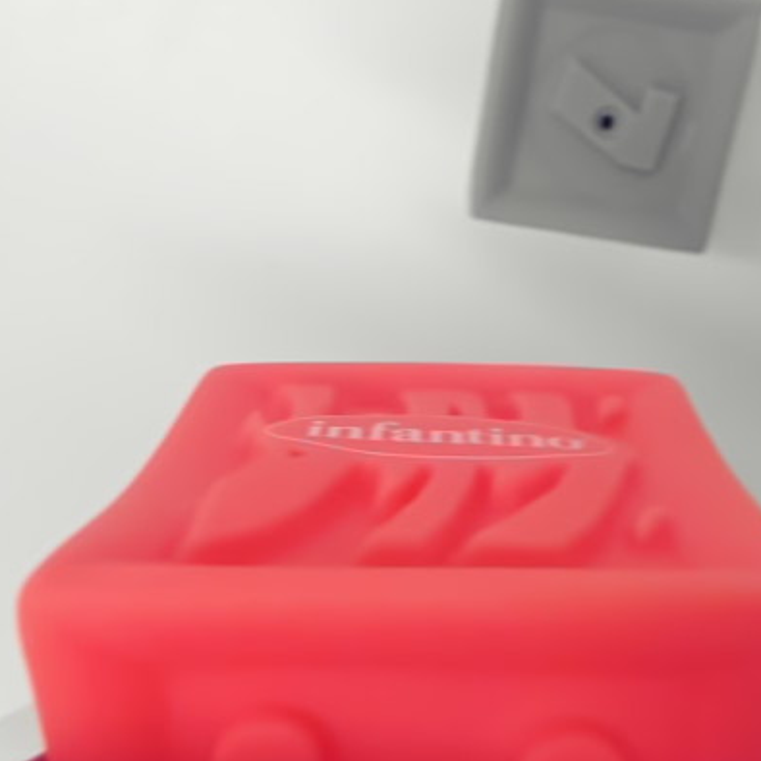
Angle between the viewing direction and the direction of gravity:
17°
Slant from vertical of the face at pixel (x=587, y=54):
88°
